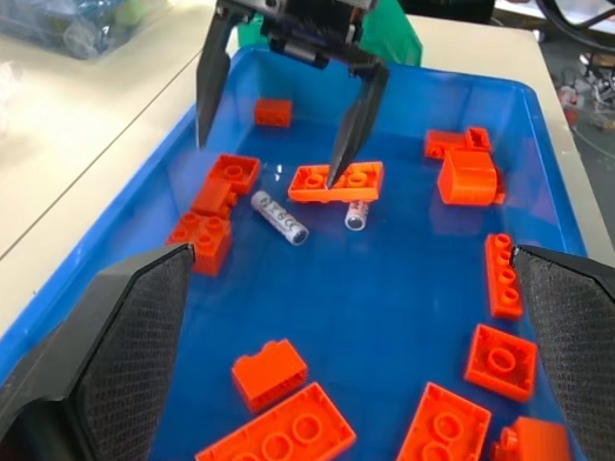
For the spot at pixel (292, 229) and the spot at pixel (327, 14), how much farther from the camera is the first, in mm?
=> 58 mm
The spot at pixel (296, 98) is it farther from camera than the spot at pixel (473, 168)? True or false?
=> True
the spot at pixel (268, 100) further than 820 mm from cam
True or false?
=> False
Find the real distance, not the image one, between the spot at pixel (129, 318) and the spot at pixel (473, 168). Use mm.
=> 283 mm
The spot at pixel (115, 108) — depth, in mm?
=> 428 mm
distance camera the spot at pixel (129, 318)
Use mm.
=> 69 mm
